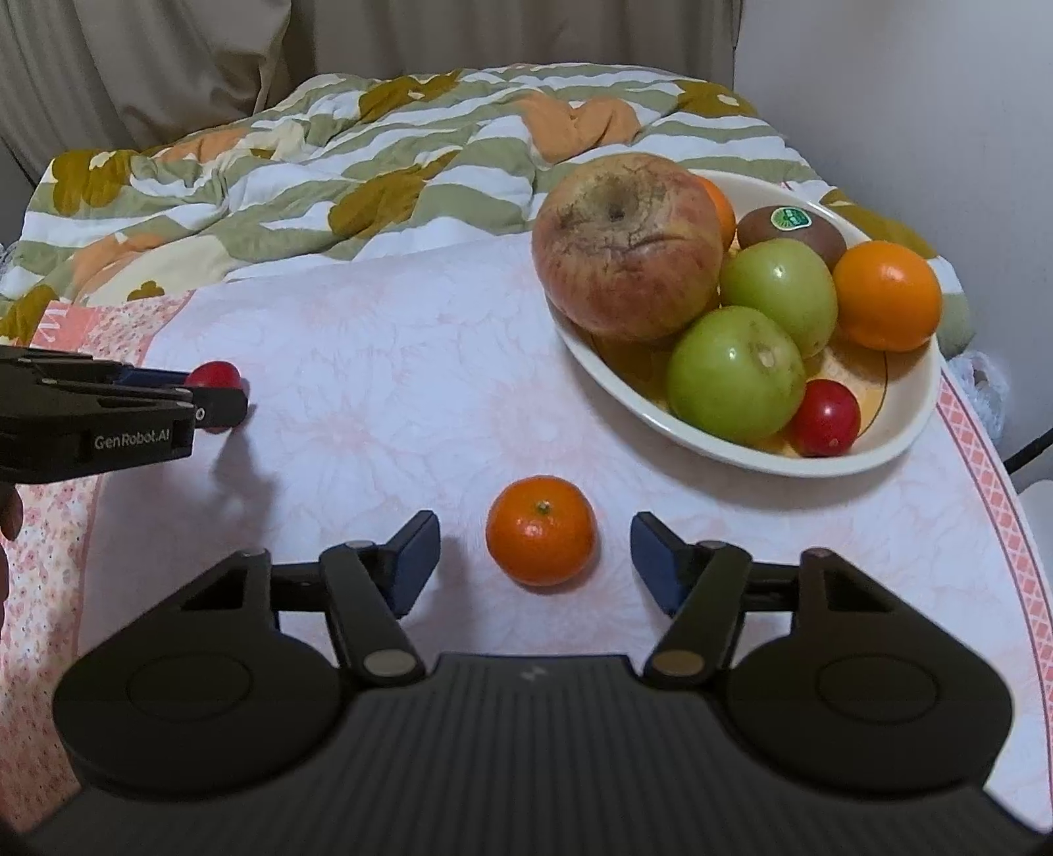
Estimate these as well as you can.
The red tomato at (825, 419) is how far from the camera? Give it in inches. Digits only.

6.5

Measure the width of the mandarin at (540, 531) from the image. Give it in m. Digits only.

0.032

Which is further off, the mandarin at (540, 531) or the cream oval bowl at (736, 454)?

cream oval bowl

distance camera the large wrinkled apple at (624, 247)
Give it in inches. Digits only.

5.8

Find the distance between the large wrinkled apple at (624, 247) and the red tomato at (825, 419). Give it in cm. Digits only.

10.2

